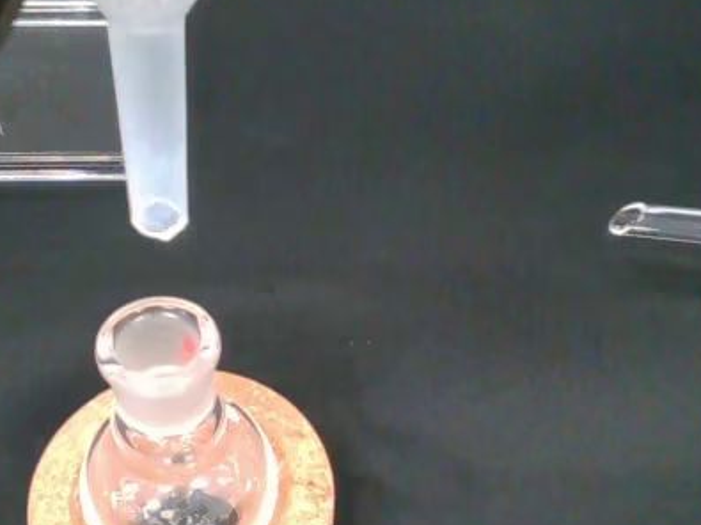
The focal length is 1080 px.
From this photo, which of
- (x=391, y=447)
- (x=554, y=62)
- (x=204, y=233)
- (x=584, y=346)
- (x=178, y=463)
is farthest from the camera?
(x=554, y=62)

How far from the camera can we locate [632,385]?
34.0 cm

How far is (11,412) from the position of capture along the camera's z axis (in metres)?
0.32

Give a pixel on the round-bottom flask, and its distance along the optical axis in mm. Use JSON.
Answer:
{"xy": [160, 440], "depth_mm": 239}

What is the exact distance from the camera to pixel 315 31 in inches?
17.91

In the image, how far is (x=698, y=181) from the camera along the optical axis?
40.2cm

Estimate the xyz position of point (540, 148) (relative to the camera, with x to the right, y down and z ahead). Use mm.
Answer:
(71, -42, 412)

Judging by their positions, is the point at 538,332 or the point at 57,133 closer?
the point at 538,332

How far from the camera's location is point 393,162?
403mm

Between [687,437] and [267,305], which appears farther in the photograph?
[267,305]

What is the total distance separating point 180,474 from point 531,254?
170mm

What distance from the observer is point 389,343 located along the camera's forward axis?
1.138 ft

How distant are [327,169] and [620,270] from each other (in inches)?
4.31

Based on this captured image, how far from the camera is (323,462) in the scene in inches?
11.07

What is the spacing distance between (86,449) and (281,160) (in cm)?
15.7

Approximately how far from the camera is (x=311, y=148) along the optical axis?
0.41 metres

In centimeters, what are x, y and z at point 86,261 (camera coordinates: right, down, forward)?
(-9.0, 0.0, 36.4)

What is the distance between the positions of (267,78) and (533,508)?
208 millimetres
